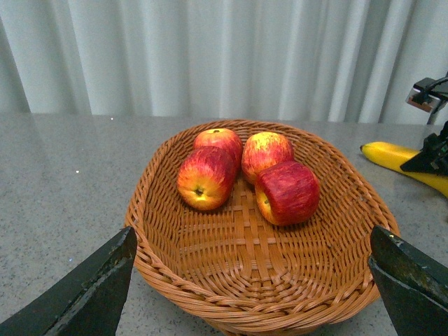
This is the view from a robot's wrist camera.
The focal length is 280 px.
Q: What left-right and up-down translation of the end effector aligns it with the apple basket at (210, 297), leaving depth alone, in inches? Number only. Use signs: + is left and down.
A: +1, +3
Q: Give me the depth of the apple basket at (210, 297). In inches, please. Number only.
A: 7
